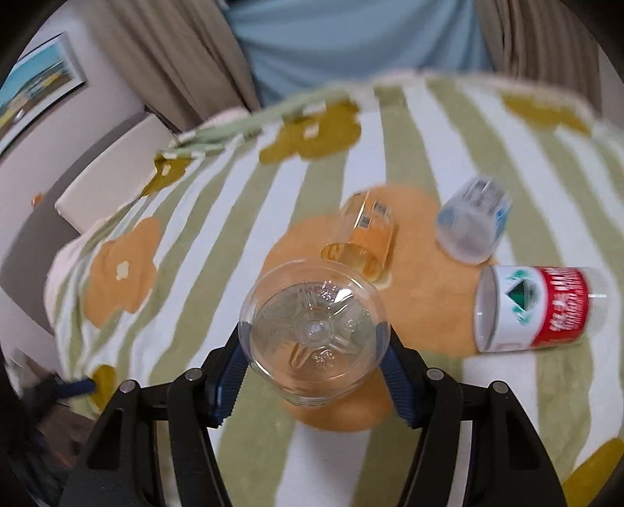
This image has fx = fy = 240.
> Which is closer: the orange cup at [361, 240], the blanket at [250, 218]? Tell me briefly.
The orange cup is in front.
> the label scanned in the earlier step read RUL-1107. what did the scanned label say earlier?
it read RUL-1107
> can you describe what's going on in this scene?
a black gripper is holding a clear round container above a bed with a green and white striped, flower-patterned cover. a few other plastic containers lie on the bed, and there are curtains behind it and a framed picture on the wall to the left.
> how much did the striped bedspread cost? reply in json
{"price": null, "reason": "can't tell the price from a photo"}
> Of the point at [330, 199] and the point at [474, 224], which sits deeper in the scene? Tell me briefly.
The point at [330, 199] is farther.
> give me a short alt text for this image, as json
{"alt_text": "a gripper's view of clear plastic containers on a striped, flowery bed cover"}
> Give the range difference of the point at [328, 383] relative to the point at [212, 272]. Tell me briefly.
-225mm.
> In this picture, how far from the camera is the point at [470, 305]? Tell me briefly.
Around 167mm.
